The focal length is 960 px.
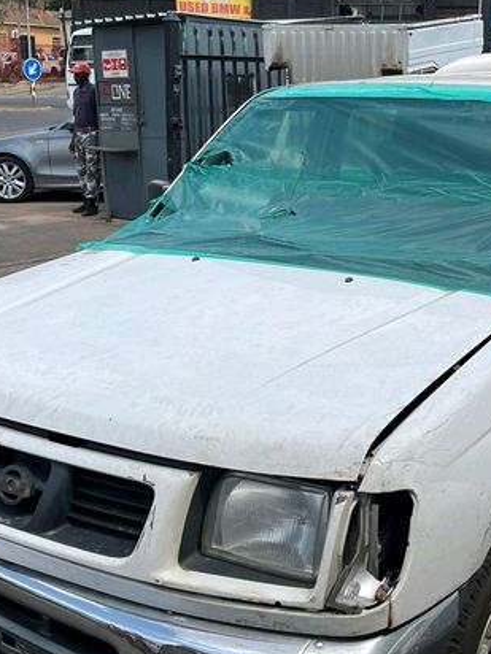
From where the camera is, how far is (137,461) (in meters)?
2.16

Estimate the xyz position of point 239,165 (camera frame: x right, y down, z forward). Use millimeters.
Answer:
(-24, -651, 3888)

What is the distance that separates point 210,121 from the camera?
37.4 ft

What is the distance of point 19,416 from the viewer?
7.56 feet

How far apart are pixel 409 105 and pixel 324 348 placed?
157 cm

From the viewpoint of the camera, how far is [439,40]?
40.7 ft

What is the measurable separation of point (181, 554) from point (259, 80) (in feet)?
34.2

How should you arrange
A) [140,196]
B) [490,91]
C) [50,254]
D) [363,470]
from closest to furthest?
[363,470]
[490,91]
[50,254]
[140,196]

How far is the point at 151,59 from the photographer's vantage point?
1079cm

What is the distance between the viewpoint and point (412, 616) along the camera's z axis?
6.81ft

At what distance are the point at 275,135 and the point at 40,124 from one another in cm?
2606

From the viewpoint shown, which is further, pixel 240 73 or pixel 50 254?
pixel 240 73

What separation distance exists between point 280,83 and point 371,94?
27.0 ft

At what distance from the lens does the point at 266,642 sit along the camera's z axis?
202 cm

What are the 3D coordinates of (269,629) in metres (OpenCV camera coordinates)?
(0.05, 0.64, 2.03)

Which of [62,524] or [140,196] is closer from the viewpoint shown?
[62,524]

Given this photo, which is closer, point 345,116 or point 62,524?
point 62,524

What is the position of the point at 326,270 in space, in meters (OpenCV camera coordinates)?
(0.26, -0.18, 3.03)

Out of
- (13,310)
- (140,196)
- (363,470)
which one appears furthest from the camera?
(140,196)

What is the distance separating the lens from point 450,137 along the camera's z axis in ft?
11.4

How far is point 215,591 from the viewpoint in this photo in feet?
6.74

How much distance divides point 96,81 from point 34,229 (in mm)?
1884

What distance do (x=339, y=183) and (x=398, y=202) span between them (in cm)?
27
